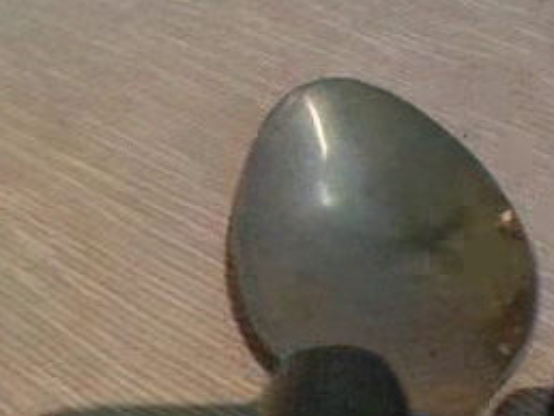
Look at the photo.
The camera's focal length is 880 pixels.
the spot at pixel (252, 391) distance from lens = 12.3 centimetres.
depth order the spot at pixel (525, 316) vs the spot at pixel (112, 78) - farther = The spot at pixel (112, 78).
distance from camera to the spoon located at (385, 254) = 13.6 centimetres.
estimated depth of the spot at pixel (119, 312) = 13.9 centimetres.
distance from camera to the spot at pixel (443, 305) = 12.9 centimetres.
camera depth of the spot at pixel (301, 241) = 14.0 centimetres.
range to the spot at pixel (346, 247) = 13.7 centimetres.
